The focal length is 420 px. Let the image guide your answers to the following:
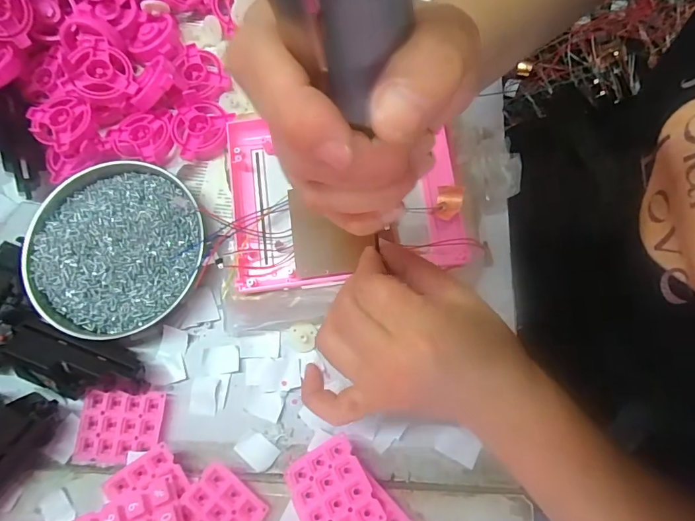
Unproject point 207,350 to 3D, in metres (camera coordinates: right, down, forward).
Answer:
(-0.107, 0.069, 0.320)

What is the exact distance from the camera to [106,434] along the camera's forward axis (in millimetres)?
303

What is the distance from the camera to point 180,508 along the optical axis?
0.883ft

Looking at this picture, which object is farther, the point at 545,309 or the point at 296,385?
the point at 545,309

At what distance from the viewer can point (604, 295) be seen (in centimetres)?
38.9

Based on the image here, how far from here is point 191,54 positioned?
364 millimetres

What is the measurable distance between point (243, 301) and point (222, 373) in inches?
2.52

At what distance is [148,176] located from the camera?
13.24 inches

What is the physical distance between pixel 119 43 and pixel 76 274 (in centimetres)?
19.7

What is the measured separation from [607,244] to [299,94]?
38.9 centimetres

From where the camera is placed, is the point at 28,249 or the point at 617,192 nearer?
the point at 28,249

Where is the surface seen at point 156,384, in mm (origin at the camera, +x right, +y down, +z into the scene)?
(-145, 94, 315)

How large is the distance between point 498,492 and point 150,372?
10.44 inches

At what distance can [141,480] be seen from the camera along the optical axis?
281 mm

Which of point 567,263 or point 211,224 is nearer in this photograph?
point 211,224

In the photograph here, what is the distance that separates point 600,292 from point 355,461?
0.280 meters

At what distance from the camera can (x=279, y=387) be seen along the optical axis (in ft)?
1.017

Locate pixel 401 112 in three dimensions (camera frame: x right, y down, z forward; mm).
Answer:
(15, -41, 116)

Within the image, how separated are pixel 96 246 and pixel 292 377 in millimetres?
180

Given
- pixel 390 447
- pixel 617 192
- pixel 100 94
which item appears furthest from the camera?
pixel 617 192

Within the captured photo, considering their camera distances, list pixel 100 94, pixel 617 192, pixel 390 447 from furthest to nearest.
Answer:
pixel 617 192, pixel 100 94, pixel 390 447

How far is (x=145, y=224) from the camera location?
325 mm

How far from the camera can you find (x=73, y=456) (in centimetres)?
30.2
